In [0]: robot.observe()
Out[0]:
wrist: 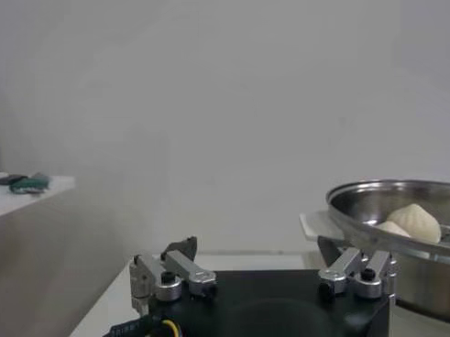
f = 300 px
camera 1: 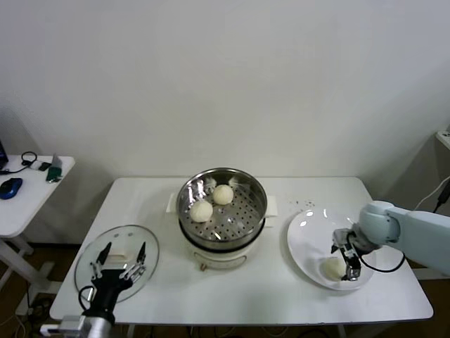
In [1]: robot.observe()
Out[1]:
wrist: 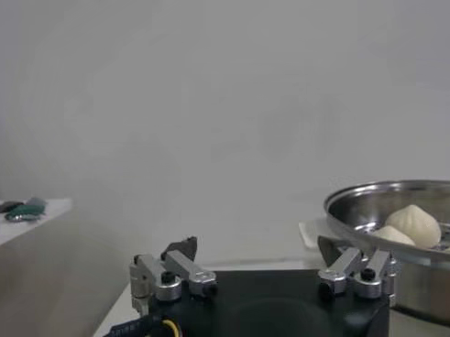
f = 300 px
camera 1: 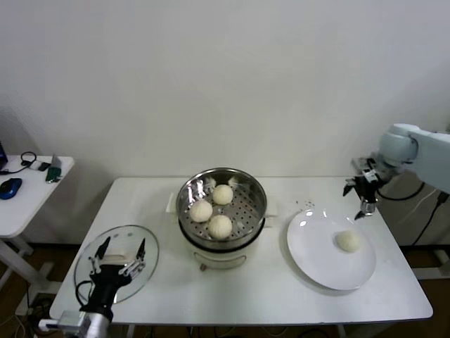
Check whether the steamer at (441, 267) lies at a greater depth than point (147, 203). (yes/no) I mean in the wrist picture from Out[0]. No
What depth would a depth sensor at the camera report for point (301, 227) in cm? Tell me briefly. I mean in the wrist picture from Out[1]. Close to 41.1 centimeters.
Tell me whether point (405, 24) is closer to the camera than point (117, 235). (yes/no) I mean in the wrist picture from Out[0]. Yes
